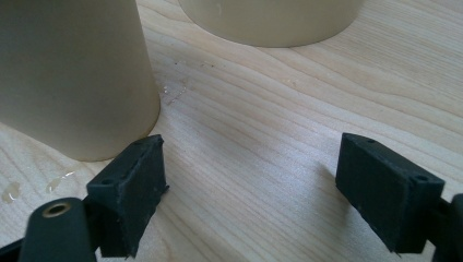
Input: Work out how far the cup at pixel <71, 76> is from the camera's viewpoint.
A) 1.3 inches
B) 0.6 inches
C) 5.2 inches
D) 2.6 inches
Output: D)
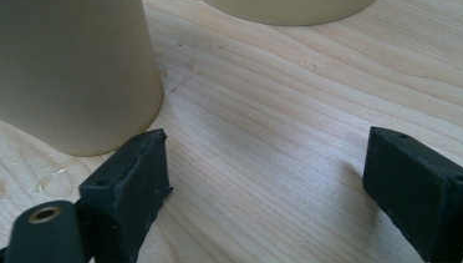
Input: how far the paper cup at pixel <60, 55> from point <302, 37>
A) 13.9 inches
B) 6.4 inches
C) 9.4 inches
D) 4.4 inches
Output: D)
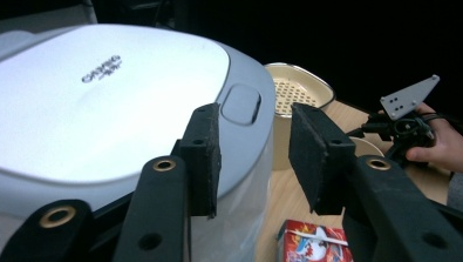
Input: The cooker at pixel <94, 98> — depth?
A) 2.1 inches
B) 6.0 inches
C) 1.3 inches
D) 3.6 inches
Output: B)
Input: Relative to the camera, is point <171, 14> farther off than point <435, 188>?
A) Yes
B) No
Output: A)
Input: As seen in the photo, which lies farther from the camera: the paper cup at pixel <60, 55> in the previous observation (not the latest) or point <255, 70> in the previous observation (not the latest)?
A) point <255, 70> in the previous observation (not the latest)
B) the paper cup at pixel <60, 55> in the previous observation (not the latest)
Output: A)
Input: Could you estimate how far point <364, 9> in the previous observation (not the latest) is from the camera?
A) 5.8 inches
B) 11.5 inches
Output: A)
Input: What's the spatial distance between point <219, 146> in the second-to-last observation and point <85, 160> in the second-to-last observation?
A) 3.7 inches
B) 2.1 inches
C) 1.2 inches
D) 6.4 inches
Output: B)
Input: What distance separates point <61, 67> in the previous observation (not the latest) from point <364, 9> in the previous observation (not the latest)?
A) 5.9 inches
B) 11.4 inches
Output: A)
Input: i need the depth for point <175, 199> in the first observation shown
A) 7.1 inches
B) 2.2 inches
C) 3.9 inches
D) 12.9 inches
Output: C)
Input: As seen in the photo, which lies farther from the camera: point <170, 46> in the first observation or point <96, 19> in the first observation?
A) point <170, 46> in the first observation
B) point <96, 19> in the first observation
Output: A)
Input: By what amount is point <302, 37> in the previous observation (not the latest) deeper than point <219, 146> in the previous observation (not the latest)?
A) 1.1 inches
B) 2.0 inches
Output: A)
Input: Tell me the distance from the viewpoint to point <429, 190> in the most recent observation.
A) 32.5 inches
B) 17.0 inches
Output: B)
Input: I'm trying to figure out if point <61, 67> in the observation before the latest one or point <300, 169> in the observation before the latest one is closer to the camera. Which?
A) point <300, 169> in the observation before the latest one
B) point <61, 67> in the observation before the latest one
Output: B)
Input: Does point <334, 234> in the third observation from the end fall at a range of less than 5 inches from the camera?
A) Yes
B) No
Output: A)
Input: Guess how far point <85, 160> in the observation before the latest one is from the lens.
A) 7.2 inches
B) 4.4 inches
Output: B)
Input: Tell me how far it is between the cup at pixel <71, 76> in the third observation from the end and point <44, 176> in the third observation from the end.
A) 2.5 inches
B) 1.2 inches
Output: A)
